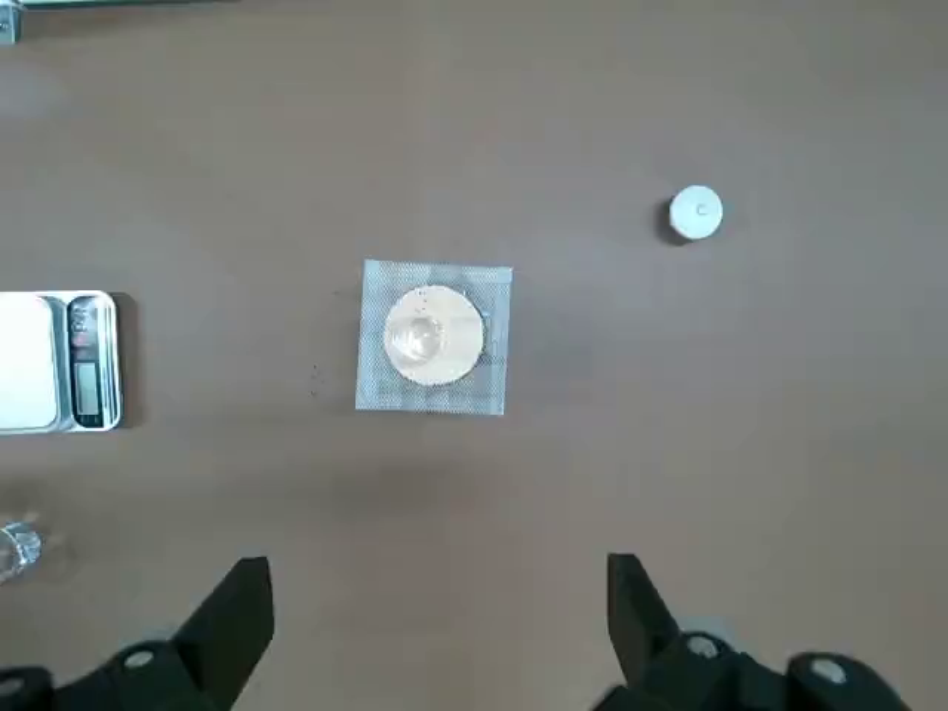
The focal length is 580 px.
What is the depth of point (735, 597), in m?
0.61
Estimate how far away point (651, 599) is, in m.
0.11
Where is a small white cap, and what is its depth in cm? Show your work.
Pixel: (696, 214)
Endpoints: (696, 185), (696, 239)
Span in the image = 239 − 185 = 54 px
Real span ≈ 5.2 cm
Distance from the camera = focal length × real span ÷ span in the image = 580 × 5.2 ÷ 54 = 55.9 cm
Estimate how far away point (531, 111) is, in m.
0.59
